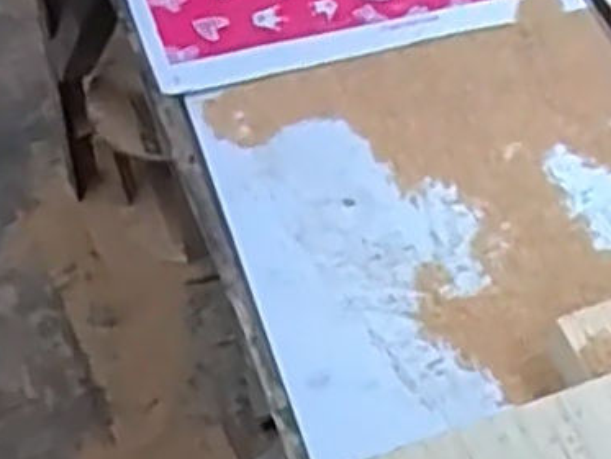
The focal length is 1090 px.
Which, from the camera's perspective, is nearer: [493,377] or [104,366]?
[493,377]

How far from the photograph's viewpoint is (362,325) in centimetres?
46.8

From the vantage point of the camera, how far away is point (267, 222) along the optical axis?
0.500 metres

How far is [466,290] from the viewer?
0.482 metres

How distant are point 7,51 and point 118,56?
0.432m

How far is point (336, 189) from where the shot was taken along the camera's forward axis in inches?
20.18

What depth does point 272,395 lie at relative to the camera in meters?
0.496

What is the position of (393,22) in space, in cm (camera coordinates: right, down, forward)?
(4.8, -11.2, 58.1)

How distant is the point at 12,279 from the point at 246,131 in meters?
0.841

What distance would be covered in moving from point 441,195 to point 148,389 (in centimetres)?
79.0

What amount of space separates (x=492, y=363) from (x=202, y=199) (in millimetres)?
182

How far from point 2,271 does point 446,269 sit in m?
0.898

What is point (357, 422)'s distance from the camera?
44.1cm

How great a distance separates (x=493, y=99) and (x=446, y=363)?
156 mm

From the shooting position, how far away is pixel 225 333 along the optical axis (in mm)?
1260

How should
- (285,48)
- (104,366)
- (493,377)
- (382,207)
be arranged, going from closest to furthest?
(493,377) < (382,207) < (285,48) < (104,366)

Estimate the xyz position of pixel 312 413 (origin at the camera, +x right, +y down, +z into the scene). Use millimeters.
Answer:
(3, 73, 446)

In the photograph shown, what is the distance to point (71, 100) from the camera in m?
1.277

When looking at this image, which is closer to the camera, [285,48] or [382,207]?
[382,207]

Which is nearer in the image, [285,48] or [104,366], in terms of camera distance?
[285,48]

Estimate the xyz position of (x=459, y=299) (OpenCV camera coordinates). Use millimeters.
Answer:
(67, 30, 479)

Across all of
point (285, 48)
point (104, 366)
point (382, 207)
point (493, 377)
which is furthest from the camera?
point (104, 366)

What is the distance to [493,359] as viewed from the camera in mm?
459
